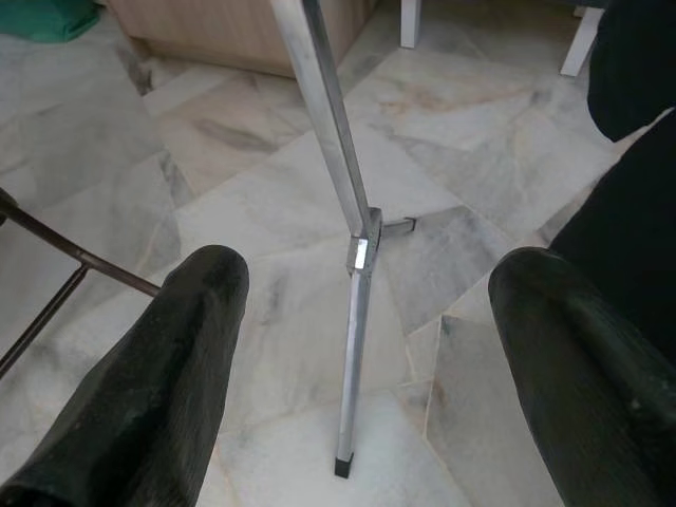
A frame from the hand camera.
sensor-to-point (459, 357) distance	70.0 cm
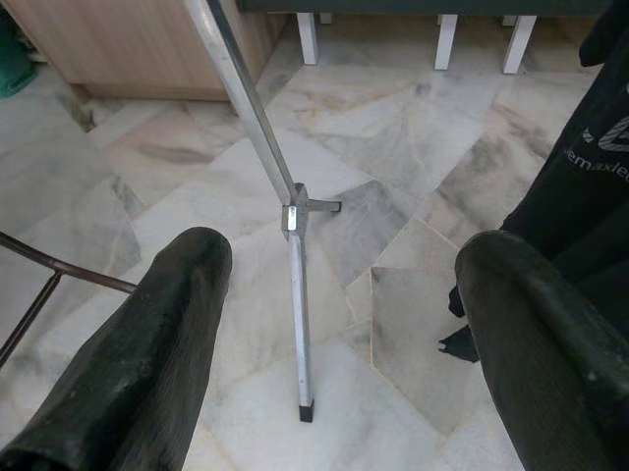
sensor-to-point (428, 160) distance	95.2 cm
